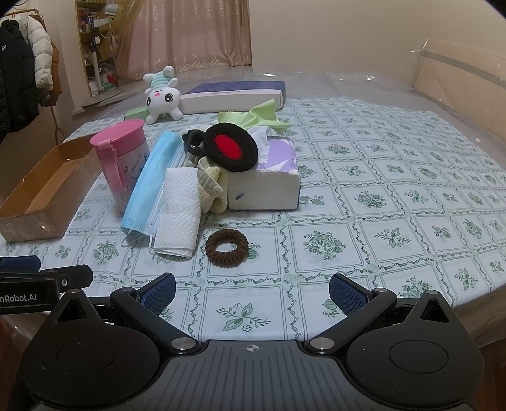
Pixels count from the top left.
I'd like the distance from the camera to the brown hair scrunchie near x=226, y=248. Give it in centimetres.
29.0 cm.
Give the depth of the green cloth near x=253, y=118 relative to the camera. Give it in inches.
14.4 in.
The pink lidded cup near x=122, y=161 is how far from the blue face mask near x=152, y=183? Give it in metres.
0.059 m.
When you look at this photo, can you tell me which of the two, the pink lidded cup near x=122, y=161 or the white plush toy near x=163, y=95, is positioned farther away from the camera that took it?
The white plush toy.
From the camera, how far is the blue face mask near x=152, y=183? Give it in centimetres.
30.5 cm.
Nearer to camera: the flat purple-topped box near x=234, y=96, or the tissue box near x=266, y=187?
The tissue box.
